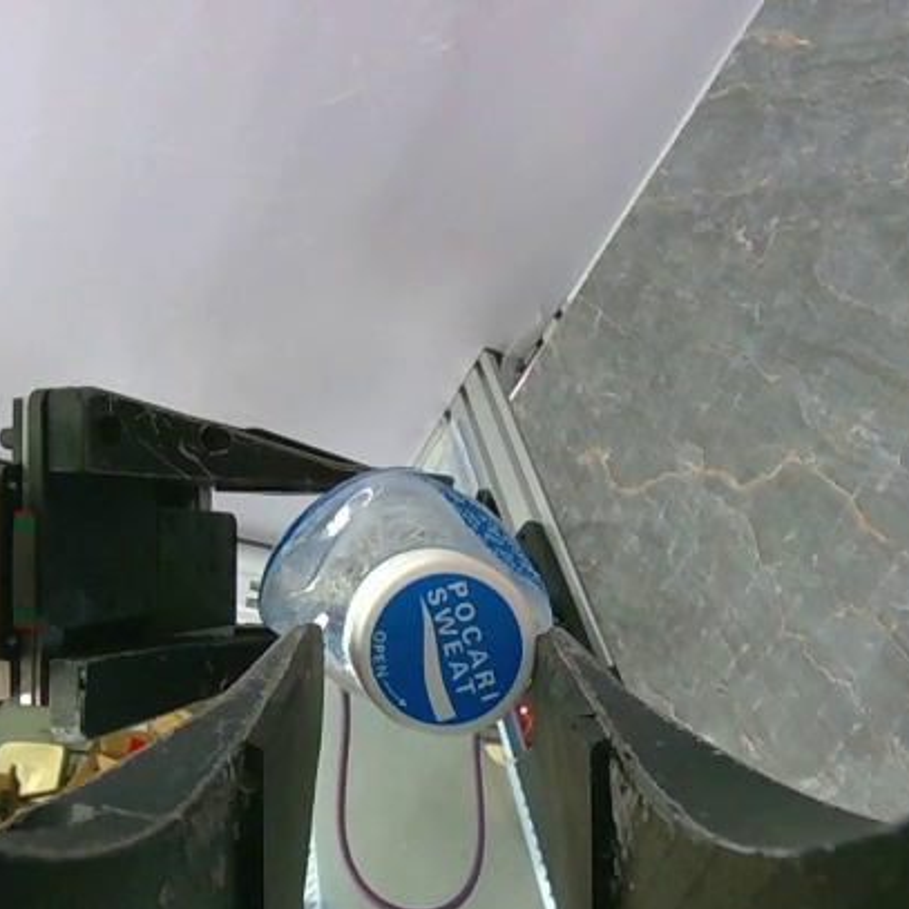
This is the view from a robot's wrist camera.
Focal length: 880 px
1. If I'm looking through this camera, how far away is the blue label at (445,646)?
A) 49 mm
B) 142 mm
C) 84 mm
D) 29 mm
B
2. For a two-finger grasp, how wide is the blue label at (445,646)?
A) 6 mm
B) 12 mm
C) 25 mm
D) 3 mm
C
